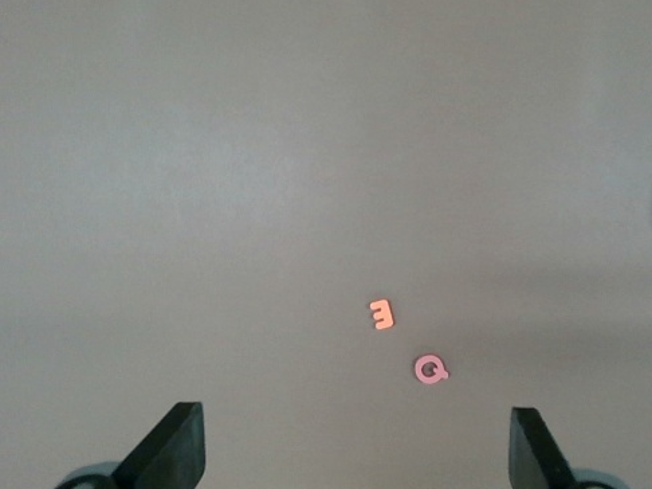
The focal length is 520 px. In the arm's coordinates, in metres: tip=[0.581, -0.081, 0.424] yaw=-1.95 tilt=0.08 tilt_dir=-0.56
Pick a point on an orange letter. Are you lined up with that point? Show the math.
Orange letter: pixel (381, 313)
Going straight down, the gripper lands at: (377, 288)
Offset right in the picture: about 0.004 m
Offset up in the picture: about -0.029 m
Picture right, in the arm's axes = (cos(yaw), sin(yaw)) = (cos(-1.95), sin(-1.95)) = (-0.370, -0.929)
Picture up, in the arm's axes = (-sin(yaw), cos(yaw)) = (0.929, -0.370)
Move = offset right * picture right + offset up * picture up = 0.004 * (-0.370, -0.929) + (-0.029) * (0.929, -0.370) = (-0.028, 0.007) m
Target = tip + move = (0.581, -0.081) + (-0.028, 0.007) = (0.553, -0.074) m
Distance to move = sqrt((-0.028)^2 + 0.007^2) = 0.029 m
Lined up (within 0.02 m)? 0.029 >= 0.02, so no
